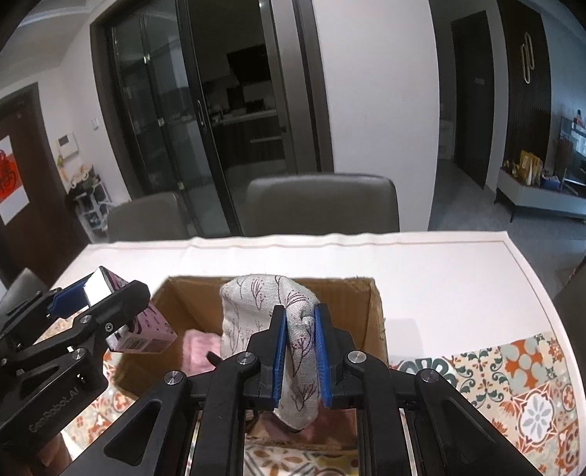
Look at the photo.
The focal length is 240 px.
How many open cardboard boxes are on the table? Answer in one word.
One
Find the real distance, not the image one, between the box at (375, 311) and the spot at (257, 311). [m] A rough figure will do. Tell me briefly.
About 0.1 meters, straight-line.
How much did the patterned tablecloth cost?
I can't tell the tablecloth's price from the photo.
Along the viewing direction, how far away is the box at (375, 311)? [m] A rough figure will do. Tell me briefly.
About 0.2 meters.
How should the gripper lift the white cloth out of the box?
Pinch a fold near its top and lift it slowly straight up so it doesn't drag other items along.
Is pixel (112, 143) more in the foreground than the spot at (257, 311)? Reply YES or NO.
NO
